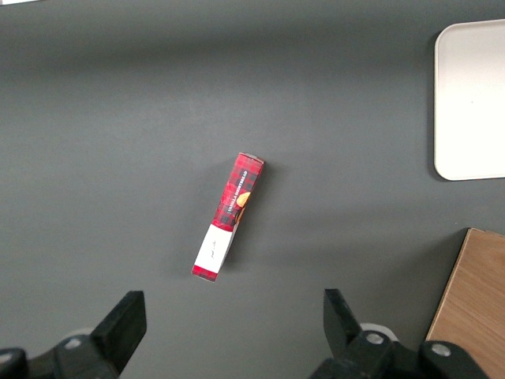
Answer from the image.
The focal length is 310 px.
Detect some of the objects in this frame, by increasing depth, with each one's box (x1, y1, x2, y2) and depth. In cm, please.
red plaid box: [192, 152, 264, 282], 47.4 cm
brown wooden box: [427, 229, 505, 379], 50.2 cm
white plastic tray: [435, 20, 505, 180], 51.5 cm

